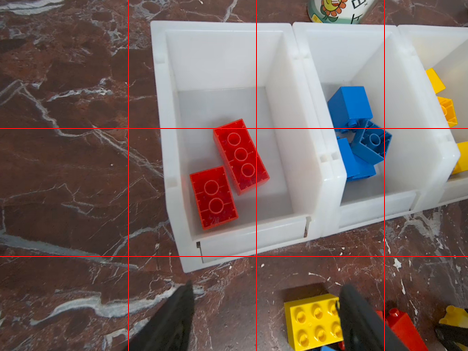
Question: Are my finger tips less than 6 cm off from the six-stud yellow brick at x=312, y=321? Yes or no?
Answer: No.

